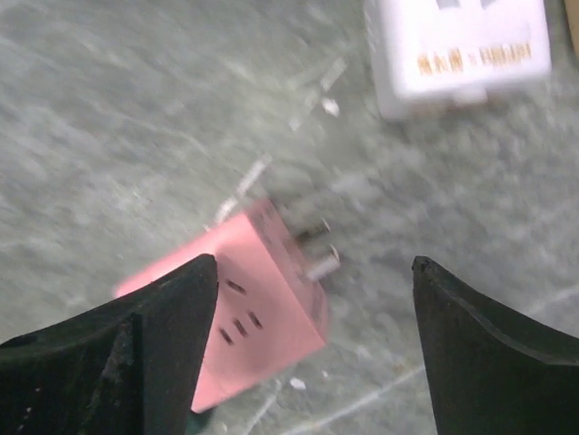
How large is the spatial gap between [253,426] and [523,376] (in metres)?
0.200

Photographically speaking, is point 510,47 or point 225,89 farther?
point 225,89

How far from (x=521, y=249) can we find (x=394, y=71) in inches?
4.77

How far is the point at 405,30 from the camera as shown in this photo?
14.2 cm

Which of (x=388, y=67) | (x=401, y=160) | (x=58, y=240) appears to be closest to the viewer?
(x=388, y=67)

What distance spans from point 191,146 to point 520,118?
0.160 meters

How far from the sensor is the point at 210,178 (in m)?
0.215

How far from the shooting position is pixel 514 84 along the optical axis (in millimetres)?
147

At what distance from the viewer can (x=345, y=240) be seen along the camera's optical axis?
0.702ft

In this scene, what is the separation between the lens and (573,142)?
0.197 metres

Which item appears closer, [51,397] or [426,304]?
[51,397]

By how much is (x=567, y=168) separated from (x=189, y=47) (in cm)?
19.3

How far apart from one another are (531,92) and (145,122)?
18.8 centimetres

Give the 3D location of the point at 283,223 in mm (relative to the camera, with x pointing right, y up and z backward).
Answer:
(-3, -3, -213)

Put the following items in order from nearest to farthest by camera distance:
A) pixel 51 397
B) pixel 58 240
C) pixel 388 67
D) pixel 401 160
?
pixel 51 397
pixel 388 67
pixel 401 160
pixel 58 240

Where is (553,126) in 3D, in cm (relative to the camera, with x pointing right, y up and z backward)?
(12.9, 4.4, -19.7)

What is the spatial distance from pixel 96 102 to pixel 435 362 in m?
0.191

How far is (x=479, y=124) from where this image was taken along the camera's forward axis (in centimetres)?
20.0

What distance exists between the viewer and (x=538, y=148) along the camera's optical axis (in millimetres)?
199

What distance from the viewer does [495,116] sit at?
0.652 feet

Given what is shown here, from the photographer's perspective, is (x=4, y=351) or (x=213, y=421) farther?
(x=213, y=421)

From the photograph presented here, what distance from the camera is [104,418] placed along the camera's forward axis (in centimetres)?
8.0

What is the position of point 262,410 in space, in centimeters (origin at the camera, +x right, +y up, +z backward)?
(-1.4, -10.2, -23.1)
